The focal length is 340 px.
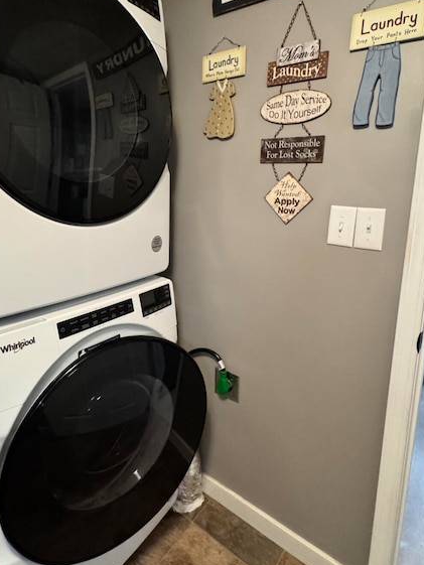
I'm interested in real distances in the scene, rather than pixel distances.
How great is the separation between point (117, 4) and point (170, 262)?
2.94 feet

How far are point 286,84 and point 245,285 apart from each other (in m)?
0.68

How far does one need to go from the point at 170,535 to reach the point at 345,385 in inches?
36.1

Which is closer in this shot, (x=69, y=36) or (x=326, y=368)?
(x=69, y=36)

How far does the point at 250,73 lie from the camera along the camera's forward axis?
1.02m

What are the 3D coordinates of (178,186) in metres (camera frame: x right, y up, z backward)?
(-0.13, 0.39, -1.29)

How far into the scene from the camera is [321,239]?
1039 mm

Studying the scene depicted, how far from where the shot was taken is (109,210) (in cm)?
88

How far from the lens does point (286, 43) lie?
0.94 meters

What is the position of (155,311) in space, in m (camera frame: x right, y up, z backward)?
(-0.18, -0.08, -1.07)

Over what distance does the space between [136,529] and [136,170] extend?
111cm

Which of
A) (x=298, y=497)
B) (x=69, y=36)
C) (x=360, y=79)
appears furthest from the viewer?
(x=298, y=497)

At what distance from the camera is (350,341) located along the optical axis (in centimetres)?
107

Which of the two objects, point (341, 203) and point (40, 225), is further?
point (341, 203)

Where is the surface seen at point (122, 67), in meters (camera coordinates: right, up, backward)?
(-0.24, 0.57, -0.82)

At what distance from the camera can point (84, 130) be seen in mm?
759

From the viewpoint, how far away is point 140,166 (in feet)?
3.05

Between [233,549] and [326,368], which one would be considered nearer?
[326,368]

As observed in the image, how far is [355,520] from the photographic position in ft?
3.93

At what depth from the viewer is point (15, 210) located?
0.69 meters

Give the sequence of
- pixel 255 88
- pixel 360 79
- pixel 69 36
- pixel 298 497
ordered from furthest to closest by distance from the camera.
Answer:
pixel 298 497, pixel 255 88, pixel 360 79, pixel 69 36

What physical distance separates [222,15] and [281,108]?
1.30ft

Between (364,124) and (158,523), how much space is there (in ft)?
5.18
